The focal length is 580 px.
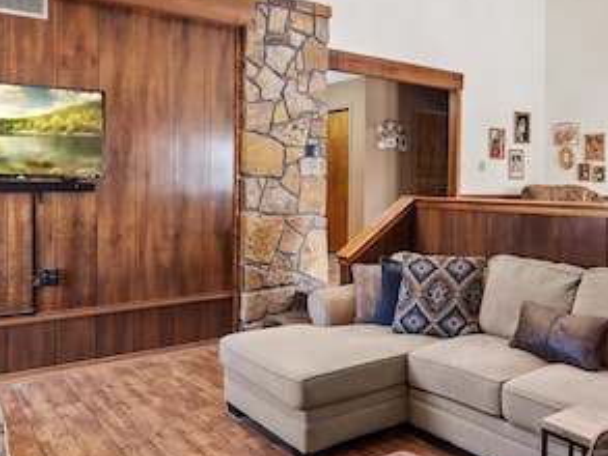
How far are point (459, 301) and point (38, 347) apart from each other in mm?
2804

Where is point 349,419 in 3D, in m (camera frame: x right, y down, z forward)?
(0.22, 0.89, 2.79)

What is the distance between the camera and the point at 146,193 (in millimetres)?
4433

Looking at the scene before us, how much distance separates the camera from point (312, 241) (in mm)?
5233

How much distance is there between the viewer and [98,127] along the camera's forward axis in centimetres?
415

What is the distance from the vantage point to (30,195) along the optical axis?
402cm

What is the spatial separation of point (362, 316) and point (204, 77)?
2.29 metres

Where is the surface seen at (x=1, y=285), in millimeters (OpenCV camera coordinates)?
(-1938, 356, 3970)

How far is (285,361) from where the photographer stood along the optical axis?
281cm

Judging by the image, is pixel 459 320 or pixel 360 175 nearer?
pixel 459 320

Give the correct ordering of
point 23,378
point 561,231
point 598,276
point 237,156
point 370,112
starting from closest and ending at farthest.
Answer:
point 598,276 → point 561,231 → point 23,378 → point 237,156 → point 370,112

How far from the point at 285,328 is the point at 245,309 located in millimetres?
1517

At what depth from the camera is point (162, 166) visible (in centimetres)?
449

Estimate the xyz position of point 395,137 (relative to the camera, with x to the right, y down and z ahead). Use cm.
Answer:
(123, -121, 765)

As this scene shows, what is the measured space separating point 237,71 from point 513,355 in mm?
3122

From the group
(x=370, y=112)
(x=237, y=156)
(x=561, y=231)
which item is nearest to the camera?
(x=561, y=231)

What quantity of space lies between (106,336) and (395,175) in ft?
15.3

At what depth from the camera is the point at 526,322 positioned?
2876mm

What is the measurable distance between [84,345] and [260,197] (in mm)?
1703

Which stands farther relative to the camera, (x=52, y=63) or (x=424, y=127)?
(x=424, y=127)

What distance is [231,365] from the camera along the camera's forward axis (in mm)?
3138

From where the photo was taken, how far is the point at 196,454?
286 centimetres

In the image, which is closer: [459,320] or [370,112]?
[459,320]
